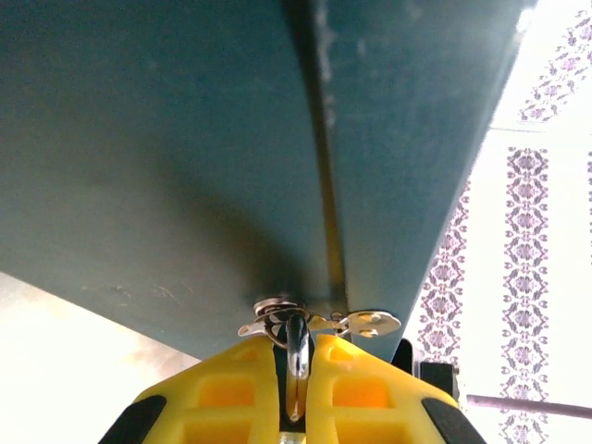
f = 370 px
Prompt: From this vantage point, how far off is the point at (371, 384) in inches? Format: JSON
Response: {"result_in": 2.8}

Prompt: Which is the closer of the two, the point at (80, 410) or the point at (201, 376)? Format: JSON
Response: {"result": "point at (201, 376)"}

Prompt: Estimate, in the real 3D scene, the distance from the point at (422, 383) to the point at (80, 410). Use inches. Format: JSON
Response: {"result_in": 4.9}

